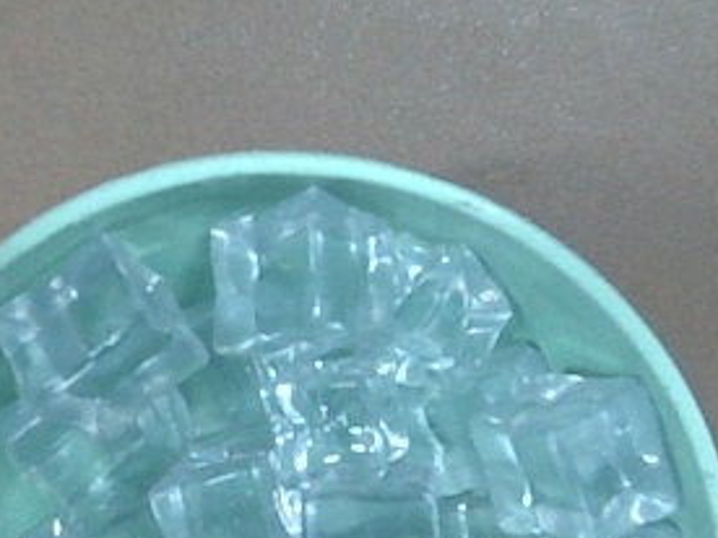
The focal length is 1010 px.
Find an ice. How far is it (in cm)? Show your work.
Position in the image: (573, 456)
Opposite edges: (488, 483), (659, 434)
Size in the image = √((659 - 488)² + (483 - 434)²) = 178 px
Physical size ≈ 2.7 cm
Depth = focal length · physical size / size in the image = 1010 · 2.7 / 178 = 15.3 cm
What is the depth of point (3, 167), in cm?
19.1
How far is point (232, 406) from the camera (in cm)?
16.7
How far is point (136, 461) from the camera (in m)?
0.166
